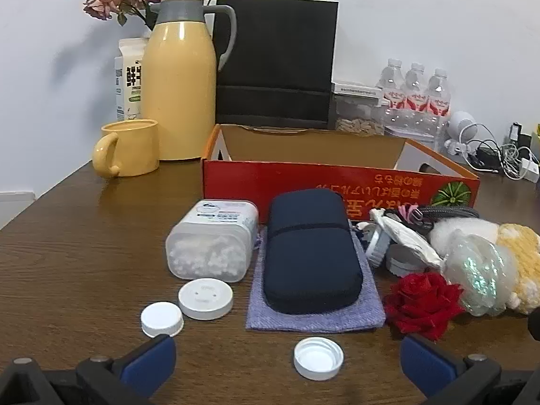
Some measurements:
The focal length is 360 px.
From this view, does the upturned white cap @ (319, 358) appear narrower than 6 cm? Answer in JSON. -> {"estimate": true}
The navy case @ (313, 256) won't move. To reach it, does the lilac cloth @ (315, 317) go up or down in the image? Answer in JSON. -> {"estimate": "up"}
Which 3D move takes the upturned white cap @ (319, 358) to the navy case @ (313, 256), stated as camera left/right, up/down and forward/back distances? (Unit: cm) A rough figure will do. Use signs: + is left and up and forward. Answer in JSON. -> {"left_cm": 0, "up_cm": 6, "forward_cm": 6}
